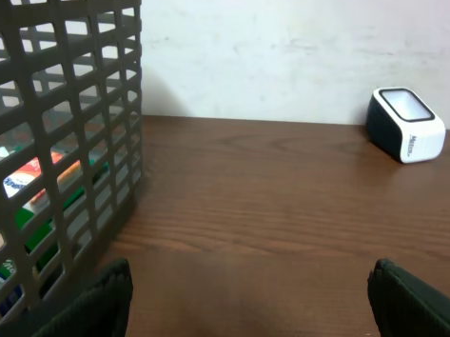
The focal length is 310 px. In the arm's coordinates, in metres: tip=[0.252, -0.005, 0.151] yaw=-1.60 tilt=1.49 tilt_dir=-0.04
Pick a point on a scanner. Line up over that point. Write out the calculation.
Scanner: pixel (407, 137)
Going straight down, the gripper lands: below the image
Gap right in the image ≈ 0.248 m
Gap up in the image ≈ 0.357 m
Image right, in the arm's axes = (cos(yaw), sin(yaw)) = (cos(-1.60), sin(-1.60)) = (-0.029, -1.000)
Image up, in the arm's axes = (-sin(yaw), cos(yaw)) = (1.000, -0.029)
Move = gap right × image right + gap up × image up = 0.248 × (-0.029, -1.000) + 0.357 × (1.000, -0.029) = (0.350, -0.258) m
New position = tip + move = (0.252, -0.005) + (0.350, -0.258) = (0.602, -0.263) m
Length of the move = √(0.350² + (-0.258)²) = 0.435 m
Lined up to begin with (within 0.02 m)? 0.435 ≥ 0.02, so no
